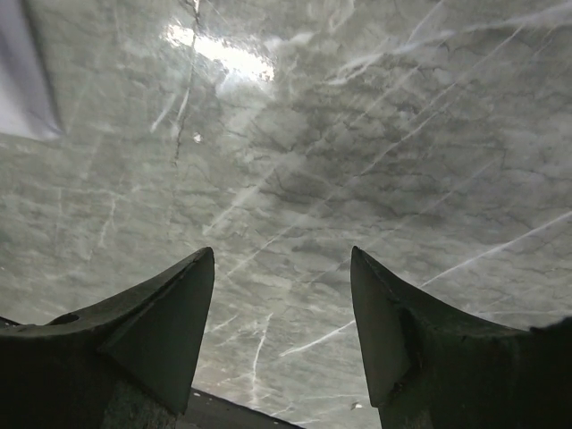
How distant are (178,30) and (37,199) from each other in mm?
147

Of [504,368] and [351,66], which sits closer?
[504,368]

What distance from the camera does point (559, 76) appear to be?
4.75 inches

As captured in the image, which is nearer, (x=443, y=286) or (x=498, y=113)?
(x=498, y=113)

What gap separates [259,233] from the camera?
0.19 meters

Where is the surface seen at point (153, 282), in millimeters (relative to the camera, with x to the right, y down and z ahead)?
(-41, 21, 103)

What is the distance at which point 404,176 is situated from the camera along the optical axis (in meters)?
0.15

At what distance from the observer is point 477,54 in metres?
0.12

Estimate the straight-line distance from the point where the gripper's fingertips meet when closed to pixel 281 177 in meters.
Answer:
0.04

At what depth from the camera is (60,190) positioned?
20.3 centimetres

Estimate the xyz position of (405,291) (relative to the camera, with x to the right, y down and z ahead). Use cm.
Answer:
(3.0, 2.1, 9.5)

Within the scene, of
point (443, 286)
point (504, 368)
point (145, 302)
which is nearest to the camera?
point (504, 368)

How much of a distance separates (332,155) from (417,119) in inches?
1.50

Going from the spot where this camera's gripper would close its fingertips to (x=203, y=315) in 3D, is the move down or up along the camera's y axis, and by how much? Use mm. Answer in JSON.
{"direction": "down", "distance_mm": 20}

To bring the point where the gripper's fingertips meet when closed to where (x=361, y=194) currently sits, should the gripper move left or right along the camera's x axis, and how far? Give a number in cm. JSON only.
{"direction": "right", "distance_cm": 3.7}

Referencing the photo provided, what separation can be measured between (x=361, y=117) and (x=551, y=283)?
0.13 metres

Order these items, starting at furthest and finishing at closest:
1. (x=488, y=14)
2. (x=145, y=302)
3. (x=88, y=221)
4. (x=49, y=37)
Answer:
(x=88, y=221), (x=49, y=37), (x=488, y=14), (x=145, y=302)

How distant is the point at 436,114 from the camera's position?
136 millimetres

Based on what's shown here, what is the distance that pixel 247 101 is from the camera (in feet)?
0.49

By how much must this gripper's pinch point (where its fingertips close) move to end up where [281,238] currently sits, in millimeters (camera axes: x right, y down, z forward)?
(-1, -5, 41)

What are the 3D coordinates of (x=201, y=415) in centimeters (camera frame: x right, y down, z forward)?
(-9.1, 20.2, 34.8)

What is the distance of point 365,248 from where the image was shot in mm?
183

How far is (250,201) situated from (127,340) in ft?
0.37

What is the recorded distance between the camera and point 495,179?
14.7 centimetres

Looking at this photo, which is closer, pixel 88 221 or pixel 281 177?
pixel 281 177

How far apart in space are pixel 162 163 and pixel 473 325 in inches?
6.10
